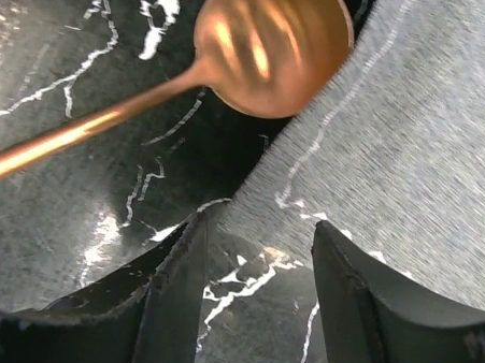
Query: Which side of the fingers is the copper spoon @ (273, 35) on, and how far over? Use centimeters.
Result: 0.6 to the right
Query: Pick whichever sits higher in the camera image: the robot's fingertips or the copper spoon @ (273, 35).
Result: the copper spoon @ (273, 35)
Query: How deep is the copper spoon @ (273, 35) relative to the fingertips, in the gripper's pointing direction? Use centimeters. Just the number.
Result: 3.9
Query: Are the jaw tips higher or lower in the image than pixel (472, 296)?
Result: higher
